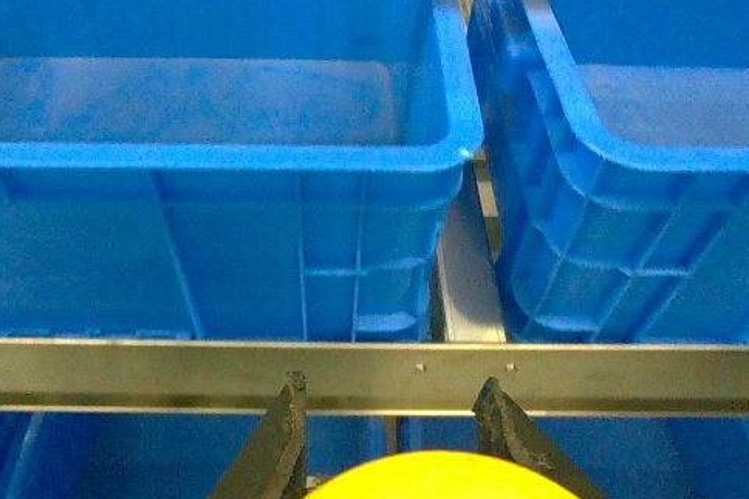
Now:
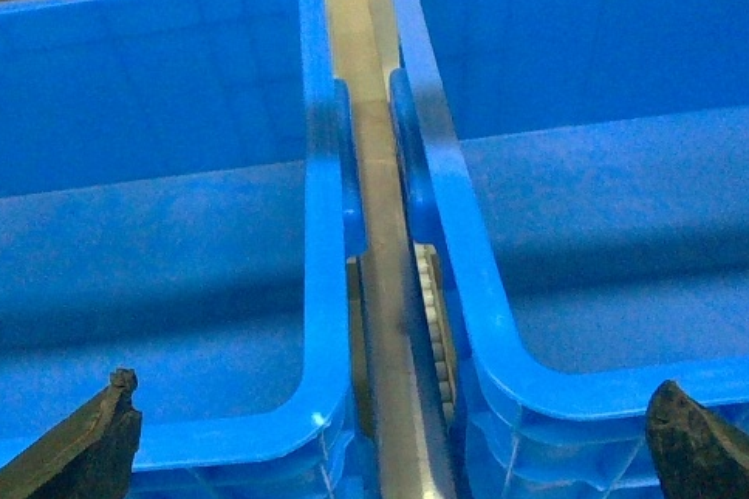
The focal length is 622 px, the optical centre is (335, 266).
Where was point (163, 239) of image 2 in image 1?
[243, 108]
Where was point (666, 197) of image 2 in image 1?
[671, 128]
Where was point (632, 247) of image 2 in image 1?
hidden
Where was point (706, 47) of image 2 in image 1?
[720, 8]
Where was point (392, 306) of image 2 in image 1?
hidden
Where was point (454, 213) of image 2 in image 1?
[549, 54]
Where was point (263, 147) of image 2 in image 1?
[338, 43]
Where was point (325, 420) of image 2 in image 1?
[470, 154]
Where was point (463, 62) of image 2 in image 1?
out of view
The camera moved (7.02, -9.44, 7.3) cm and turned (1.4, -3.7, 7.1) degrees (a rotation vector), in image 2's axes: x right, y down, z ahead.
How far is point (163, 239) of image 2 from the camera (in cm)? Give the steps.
Match in image 1: (243, 108)
Lens distortion: small
With the camera's turn undone = (243, 108) rotated by (-1.4, 3.7, -7.1) degrees = (266, 135)
Shift in y = 135 − 239 = -104 px
Pixels from centre = 135 − 266 = -131 px
Depth = (focal length × move down − pixels from centre × move ahead) ÷ shift = (622 × (-9.44) − (-131) × 7.3) ÷ (-104) = (-5871.68 − (-956.3)) ÷ (-104) = -4915.38 ÷ (-104) = 47.3 cm
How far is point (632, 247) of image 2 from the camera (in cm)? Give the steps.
Match in image 1: hidden, so can't triangulate
Depth by eye ≈ 41.9 cm
